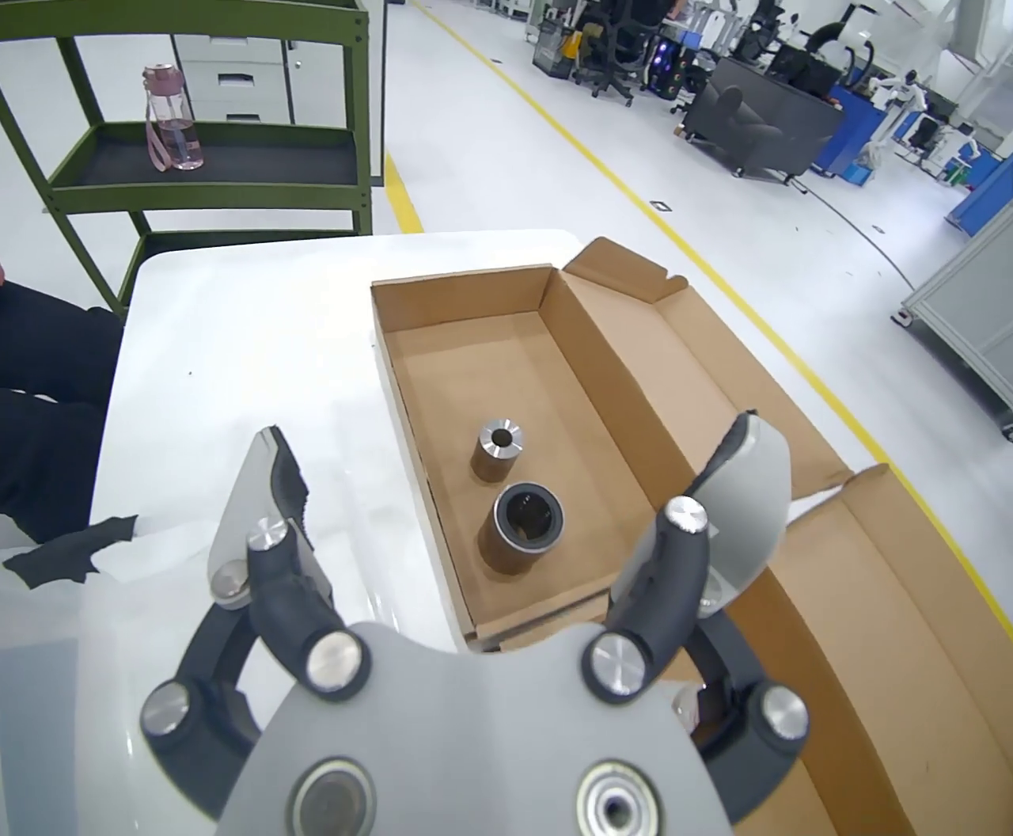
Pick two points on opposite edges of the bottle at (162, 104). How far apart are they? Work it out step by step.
True size ≈ 21.0 cm
Edges: (153, 66), (179, 168)
Size in pixels = √((179 - 153)² + (168 - 66)²) = 105 px
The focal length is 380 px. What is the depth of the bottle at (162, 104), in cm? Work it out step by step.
Distance = focal length × true size / size in pixels = 380 × 21.0 / 105 = 76.0 cm
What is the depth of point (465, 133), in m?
2.26
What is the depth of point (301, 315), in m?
0.42
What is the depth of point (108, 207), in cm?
71.2
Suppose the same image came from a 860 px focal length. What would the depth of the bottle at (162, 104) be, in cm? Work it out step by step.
Distance = focal length × true size / size in pixels = 860 × 21.0 / 105 = 172.0 cm
